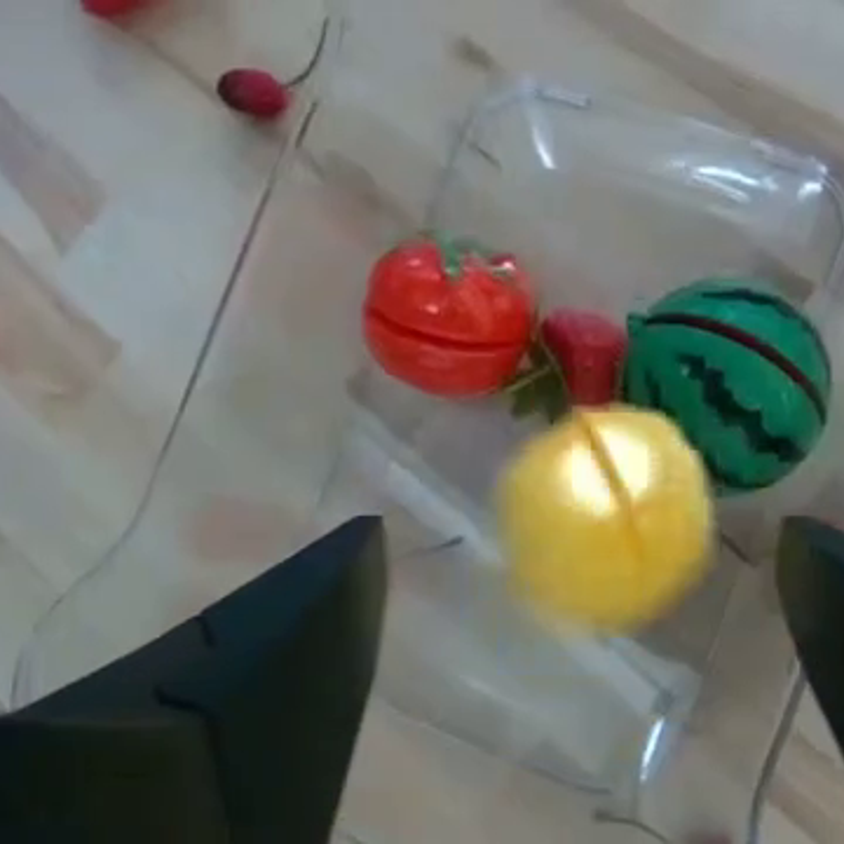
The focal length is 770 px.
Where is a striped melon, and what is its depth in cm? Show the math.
Location: (727, 383)
Opposite edges: (656, 303), (811, 450)
Span in the image = sqrt((811 - 656)^2 + (450 - 303)^2) = 214 px
True span: about 5.8 cm
Depth = focal length * true span / span in the image = 770 * 5.8 / 214 = 20.9 cm
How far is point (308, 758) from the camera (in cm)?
7.7
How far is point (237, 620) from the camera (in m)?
0.073
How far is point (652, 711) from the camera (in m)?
0.253
